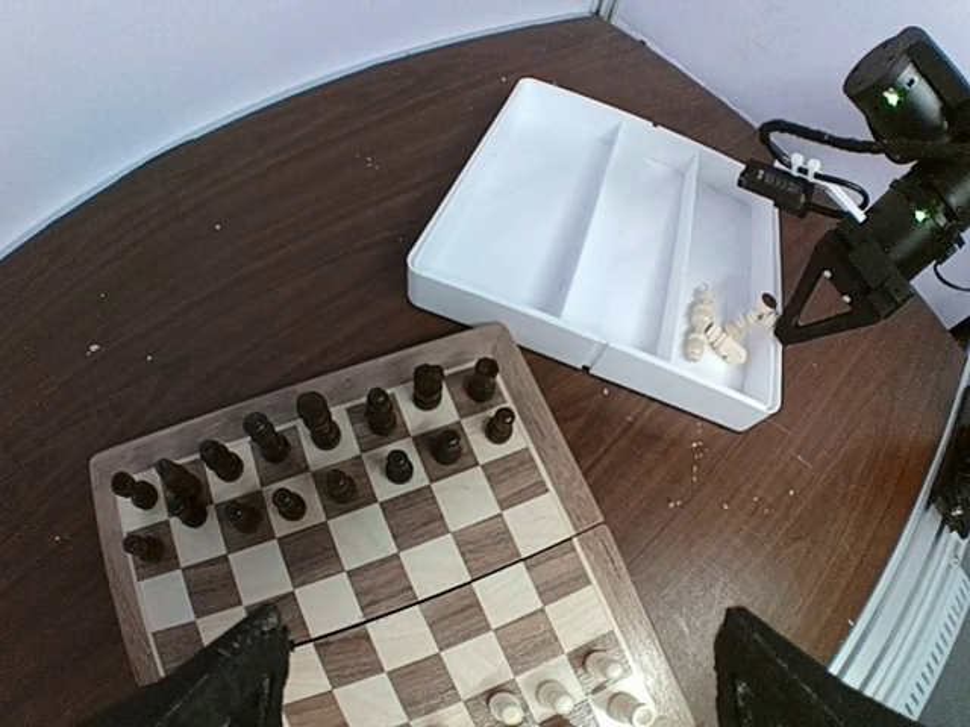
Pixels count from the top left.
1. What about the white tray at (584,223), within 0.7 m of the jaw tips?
yes
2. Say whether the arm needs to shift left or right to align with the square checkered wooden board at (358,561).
left
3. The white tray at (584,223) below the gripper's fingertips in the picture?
no
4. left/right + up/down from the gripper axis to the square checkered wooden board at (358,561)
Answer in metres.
0.078 m to the left / 0.107 m down
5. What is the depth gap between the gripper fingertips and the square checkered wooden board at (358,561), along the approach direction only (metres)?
0.128 m
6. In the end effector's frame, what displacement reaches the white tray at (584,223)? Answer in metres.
0.066 m to the right / 0.035 m up / 0.367 m forward
